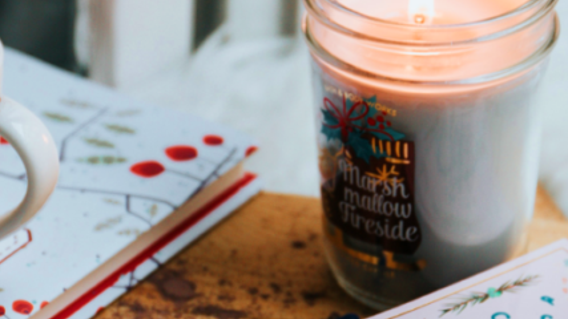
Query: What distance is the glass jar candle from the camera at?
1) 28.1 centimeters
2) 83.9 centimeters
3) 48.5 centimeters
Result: 3) 48.5 centimeters
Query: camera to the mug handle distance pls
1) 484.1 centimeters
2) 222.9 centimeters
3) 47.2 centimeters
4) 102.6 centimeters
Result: 3) 47.2 centimeters
